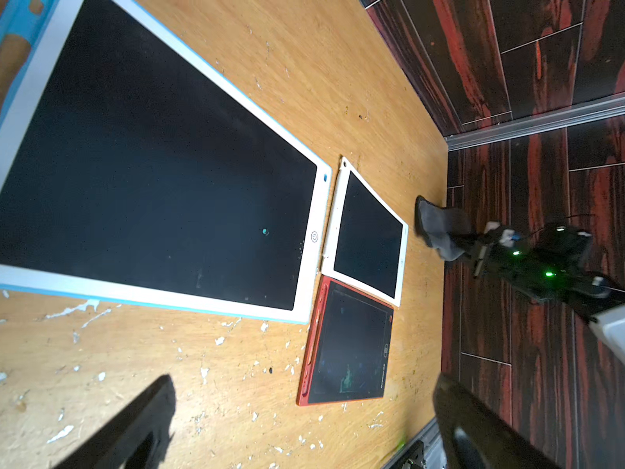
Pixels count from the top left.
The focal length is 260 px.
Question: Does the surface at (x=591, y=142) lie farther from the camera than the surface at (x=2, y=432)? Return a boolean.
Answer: true

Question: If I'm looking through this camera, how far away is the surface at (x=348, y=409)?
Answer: Roughly 15.1 inches from the viewpoint.

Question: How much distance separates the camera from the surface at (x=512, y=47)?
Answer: Its depth is about 21.3 inches.

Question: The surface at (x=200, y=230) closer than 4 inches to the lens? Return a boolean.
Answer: false

